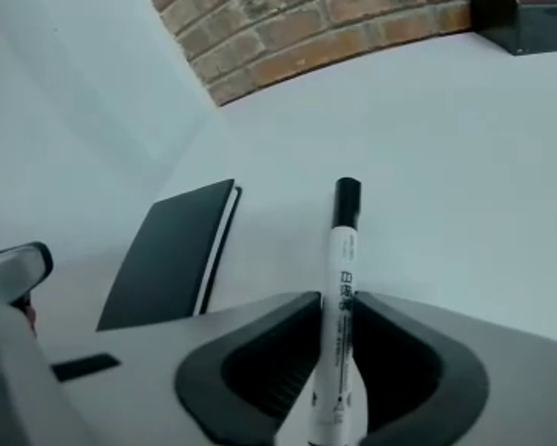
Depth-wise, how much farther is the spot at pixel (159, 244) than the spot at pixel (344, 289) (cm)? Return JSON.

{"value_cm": 12.7}

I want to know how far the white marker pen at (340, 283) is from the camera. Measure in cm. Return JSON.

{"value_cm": 11.8}

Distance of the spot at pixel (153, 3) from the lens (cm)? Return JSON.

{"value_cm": 32.2}

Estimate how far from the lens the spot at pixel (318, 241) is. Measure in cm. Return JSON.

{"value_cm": 16.8}

